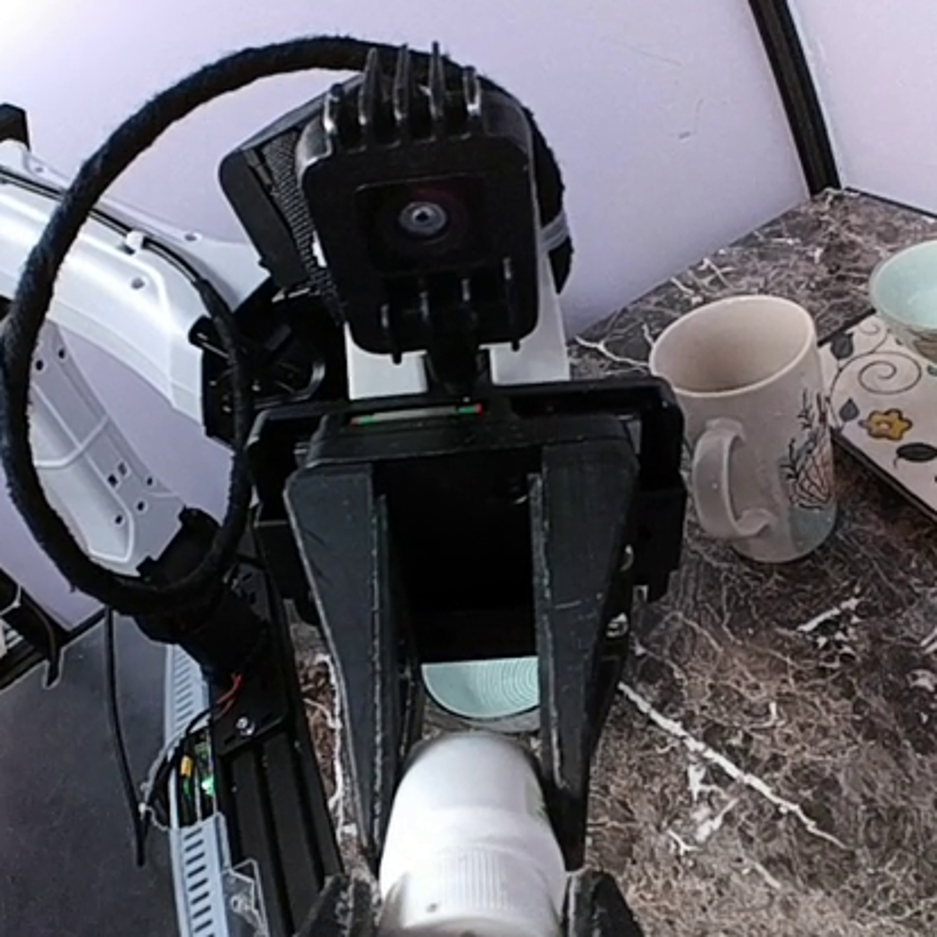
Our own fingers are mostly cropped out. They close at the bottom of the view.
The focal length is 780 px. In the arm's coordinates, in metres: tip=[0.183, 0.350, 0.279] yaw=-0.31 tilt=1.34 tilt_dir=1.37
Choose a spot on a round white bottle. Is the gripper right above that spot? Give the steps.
Round white bottle: pixel (470, 931)
Going straight down, the gripper lands at: (469, 909)
Offset right in the image ≈ 0.006 m
Offset up in the image ≈ -0.008 m
Image right, in the arm's axes = (cos(yaw), sin(yaw)) = (cos(-0.31), sin(-0.31)) = (0.952, -0.305)
Image up, in the arm's axes = (-sin(yaw), cos(yaw)) = (0.305, 0.952)
Move = offset right · image right + offset up · image up = 0.006 · (0.952, -0.305) + (-0.008) · (0.305, 0.952) = (0.003, -0.009) m
New position = tip + move = (0.183, 0.350) + (0.003, -0.009) = (0.186, 0.341) m
Length of the move = √(0.003² + (-0.009)²) = 0.009 m
Lined up (within 0.02 m)? 0.009 < 0.02, so yes
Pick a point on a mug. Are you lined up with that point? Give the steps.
Mug: pixel (738, 359)
Going straight down, the gripper lands at: (469, 909)
Offset right in the image ≈ 0.094 m
Offset up in the image ≈ 0.344 m
Image right, in the arm's axes = (cos(yaw), sin(yaw)) = (cos(-0.31), sin(-0.31)) = (0.952, -0.305)
Image up, in the arm's axes = (-sin(yaw), cos(yaw)) = (0.305, 0.952)
Move = offset right · image right + offset up · image up = 0.094 · (0.952, -0.305) + 0.344 · (0.305, 0.952) = (0.194, 0.299) m
New position = tip + move = (0.183, 0.350) + (0.194, 0.299) = (0.377, 0.649) m
Length of the move = √(0.194² + 0.299²) = 0.356 m
Lined up (within 0.02 m)? 0.356 ≥ 0.02, so no
